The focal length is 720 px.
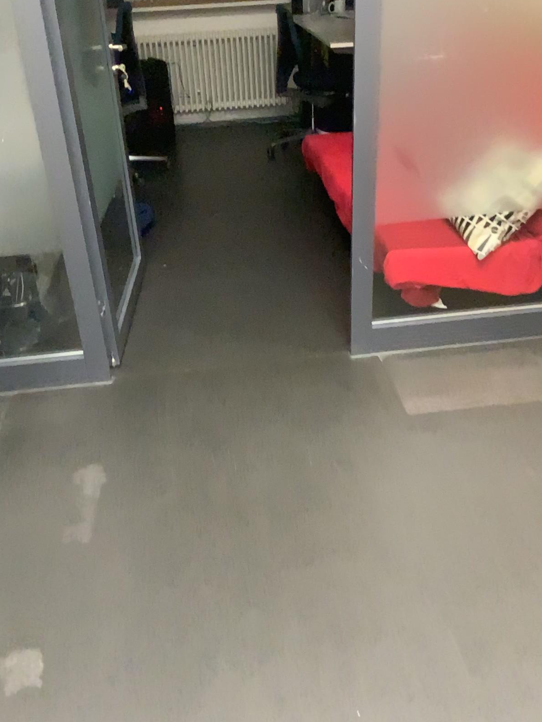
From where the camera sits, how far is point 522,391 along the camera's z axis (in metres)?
2.47

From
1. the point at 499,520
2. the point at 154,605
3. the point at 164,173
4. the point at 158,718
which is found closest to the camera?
the point at 158,718

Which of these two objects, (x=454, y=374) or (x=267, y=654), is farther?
(x=454, y=374)

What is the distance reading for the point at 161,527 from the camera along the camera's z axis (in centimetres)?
201

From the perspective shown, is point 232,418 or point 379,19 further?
point 232,418

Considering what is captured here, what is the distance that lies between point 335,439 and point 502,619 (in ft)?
2.57

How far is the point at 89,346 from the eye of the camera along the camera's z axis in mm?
2548

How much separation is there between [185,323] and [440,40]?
147 cm

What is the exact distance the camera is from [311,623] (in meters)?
1.72

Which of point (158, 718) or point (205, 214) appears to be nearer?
point (158, 718)

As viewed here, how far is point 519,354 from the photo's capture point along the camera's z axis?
2.67 m

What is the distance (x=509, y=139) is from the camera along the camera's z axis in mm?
2369

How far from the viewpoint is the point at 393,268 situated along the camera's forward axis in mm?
2685

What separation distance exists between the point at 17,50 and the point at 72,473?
49.4 inches

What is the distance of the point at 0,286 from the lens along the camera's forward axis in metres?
2.58

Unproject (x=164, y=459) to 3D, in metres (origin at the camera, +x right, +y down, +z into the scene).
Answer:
(-0.33, 0.31, 2.27)

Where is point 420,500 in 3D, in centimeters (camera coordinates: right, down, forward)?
(42, 39, 205)

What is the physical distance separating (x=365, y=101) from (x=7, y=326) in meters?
1.48

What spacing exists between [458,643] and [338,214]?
2.25m

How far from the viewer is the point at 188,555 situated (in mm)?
1923

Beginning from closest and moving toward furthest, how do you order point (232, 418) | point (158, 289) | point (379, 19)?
1. point (379, 19)
2. point (232, 418)
3. point (158, 289)

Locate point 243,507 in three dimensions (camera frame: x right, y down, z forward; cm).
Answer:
(-8, 41, 207)

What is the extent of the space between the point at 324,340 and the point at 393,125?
89 cm
